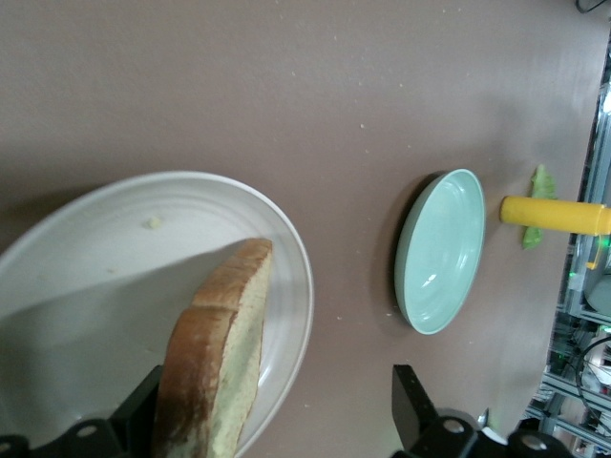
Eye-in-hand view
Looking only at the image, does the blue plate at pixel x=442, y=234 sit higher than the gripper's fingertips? yes
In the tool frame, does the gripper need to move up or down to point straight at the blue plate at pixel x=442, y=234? up
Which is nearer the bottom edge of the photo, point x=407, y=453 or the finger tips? point x=407, y=453
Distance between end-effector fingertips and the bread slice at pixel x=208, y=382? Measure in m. 0.048m
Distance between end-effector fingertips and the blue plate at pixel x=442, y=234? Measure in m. 0.357m
